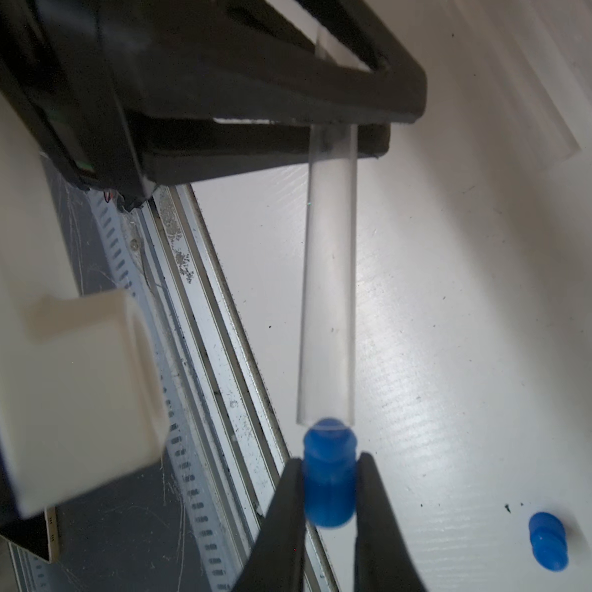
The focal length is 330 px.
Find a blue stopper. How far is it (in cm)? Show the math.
Location: (330, 439)
Edge pixels: (303, 472), (356, 473)
Apparent size = √((356 - 303)² + (473 - 472)²) = 53 px
Actual size ≈ 1.3 cm
Depth = focal length · actual size / apparent size = 330 · 1.3 / 53 = 8.1 cm
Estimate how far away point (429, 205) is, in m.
0.186
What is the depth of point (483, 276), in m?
0.175
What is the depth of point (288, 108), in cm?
8.4
